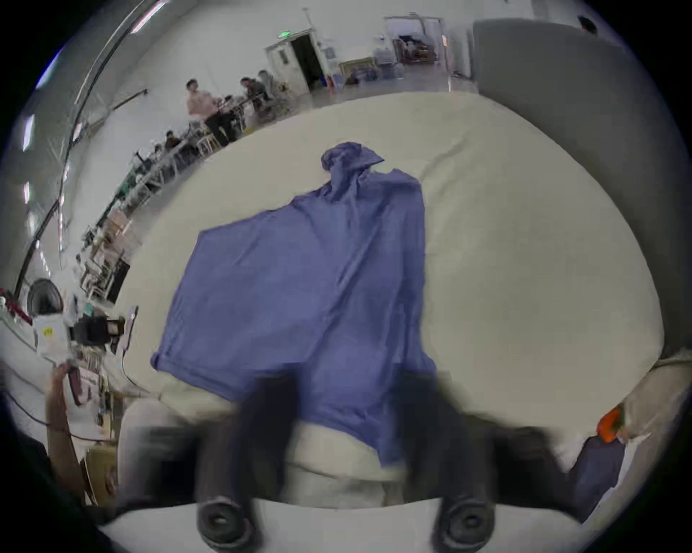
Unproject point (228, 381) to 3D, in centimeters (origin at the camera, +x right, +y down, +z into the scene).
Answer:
(-18.6, 16.6, 26.2)

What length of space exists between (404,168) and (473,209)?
18.5 centimetres

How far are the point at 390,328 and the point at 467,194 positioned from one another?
297 millimetres

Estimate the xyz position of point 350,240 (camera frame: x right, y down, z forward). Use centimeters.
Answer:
(0.7, -6.0, 33.4)

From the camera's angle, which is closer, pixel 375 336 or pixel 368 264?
pixel 375 336

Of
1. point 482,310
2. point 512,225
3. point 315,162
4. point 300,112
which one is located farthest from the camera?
point 300,112

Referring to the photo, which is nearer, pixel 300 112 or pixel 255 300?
pixel 255 300

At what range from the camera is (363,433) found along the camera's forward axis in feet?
0.614

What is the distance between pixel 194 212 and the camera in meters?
0.636

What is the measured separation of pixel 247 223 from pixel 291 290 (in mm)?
258

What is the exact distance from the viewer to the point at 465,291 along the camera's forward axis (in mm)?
246

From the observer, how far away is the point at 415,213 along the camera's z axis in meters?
0.329

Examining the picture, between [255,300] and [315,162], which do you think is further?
[315,162]

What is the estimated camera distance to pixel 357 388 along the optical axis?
0.217m

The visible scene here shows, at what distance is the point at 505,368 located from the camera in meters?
0.184

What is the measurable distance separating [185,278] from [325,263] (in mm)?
405

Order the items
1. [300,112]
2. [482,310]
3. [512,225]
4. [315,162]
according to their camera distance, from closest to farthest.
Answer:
[482,310] < [512,225] < [315,162] < [300,112]

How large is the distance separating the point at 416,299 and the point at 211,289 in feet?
1.306

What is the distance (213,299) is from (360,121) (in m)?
0.778

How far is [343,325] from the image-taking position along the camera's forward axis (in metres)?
0.262

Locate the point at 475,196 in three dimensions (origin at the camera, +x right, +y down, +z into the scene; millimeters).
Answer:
(246, -153, 321)

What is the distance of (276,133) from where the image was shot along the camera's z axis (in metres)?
0.867

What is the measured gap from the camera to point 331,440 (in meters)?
0.193
